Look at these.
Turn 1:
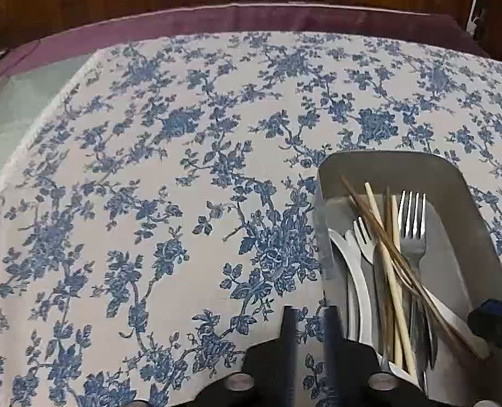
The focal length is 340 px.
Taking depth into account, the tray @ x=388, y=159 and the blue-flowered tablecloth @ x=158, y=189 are 21.3 cm apart.
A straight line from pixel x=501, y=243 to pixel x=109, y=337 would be 35.0 cm long.
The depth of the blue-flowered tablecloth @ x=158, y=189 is 32.1 cm.
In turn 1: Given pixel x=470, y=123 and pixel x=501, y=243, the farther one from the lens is pixel x=470, y=123.
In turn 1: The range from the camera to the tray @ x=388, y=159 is 26.3 cm.
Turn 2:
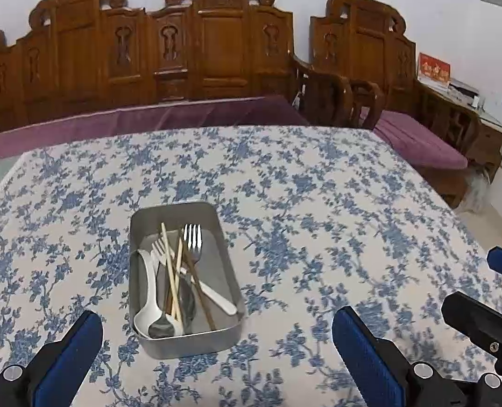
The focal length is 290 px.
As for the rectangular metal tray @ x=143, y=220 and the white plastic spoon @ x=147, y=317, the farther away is the rectangular metal tray.
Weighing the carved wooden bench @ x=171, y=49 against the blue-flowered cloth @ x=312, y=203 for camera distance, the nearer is the blue-flowered cloth.
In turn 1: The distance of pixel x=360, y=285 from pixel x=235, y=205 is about 13.3 cm.
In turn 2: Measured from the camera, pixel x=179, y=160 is 60.8 cm away.
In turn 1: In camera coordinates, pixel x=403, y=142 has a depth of 34.5 cm.
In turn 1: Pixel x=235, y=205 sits 30.0 cm from the camera.
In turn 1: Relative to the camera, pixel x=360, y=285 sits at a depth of 21.4 cm.
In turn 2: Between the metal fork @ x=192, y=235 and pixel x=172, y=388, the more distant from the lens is the metal fork @ x=192, y=235.
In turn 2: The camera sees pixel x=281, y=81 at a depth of 134.1 cm.
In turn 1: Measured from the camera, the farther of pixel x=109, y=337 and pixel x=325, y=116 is pixel x=325, y=116.
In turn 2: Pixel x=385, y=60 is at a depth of 137.6 cm.
